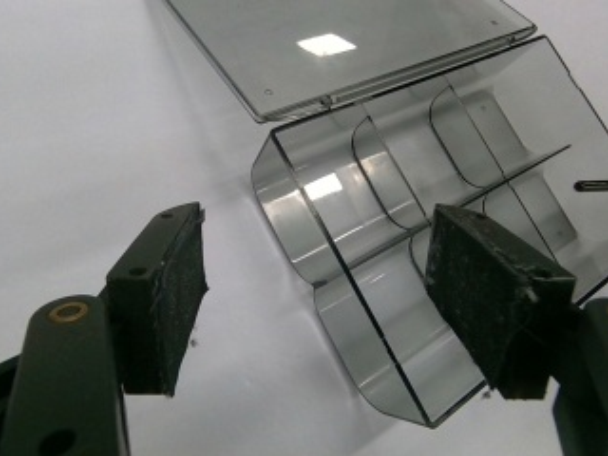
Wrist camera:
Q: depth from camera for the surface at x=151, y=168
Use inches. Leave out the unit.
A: 7
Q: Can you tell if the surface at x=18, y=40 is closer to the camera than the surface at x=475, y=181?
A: yes
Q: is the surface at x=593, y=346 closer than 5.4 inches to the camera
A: yes
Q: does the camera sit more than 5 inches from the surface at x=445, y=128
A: yes
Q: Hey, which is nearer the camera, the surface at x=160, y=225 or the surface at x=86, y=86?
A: surface at x=160, y=225
